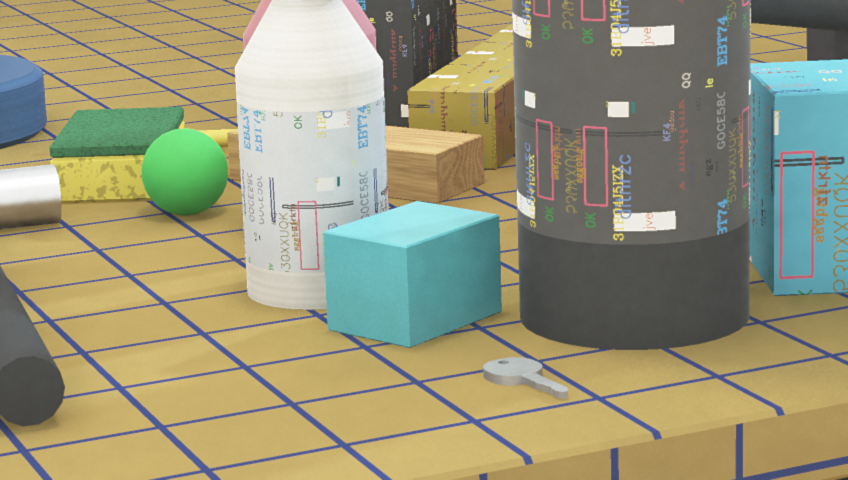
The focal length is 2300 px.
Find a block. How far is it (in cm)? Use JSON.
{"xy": [412, 273], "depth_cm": 84.8}
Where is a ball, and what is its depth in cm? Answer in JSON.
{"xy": [184, 171], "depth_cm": 103.9}
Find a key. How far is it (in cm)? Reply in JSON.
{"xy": [522, 375], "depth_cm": 80.8}
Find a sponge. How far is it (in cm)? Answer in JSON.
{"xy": [108, 152], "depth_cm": 108.3}
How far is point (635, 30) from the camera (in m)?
0.812
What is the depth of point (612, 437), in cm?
75.3
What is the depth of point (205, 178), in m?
1.042
